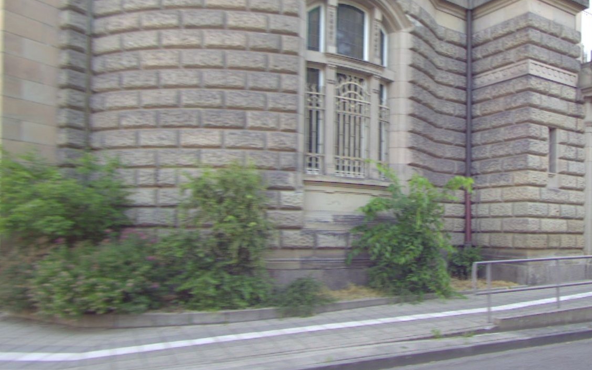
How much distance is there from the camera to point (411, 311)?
789 centimetres

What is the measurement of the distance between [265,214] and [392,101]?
3.84 m

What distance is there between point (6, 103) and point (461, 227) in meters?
9.76

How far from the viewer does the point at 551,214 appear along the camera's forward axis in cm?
1167

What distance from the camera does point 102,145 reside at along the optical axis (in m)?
10.2

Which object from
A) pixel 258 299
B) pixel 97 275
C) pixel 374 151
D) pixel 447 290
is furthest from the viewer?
pixel 374 151

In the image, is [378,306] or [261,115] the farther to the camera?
[261,115]

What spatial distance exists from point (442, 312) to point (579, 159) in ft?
22.8

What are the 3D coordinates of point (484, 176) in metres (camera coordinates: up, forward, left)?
(0.22, 12.12, -4.56)

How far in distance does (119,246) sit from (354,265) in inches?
167

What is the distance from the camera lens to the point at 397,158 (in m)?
11.0

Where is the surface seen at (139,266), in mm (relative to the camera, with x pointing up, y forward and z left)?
(-1123, 7691, 2222)

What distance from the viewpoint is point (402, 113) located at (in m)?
11.1

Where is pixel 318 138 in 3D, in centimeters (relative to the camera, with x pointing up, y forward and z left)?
(88, 1029, -46)

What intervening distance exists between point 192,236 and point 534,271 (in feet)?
24.7

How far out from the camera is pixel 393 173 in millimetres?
10946

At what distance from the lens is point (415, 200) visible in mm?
9953

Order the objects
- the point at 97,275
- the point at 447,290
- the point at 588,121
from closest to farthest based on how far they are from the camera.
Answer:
the point at 97,275 < the point at 447,290 < the point at 588,121

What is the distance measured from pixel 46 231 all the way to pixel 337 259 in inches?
190

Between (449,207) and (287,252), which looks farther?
(449,207)

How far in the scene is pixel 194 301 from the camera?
7.91 metres

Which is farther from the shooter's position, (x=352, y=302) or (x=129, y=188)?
(x=129, y=188)

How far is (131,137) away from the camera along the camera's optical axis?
32.3 ft
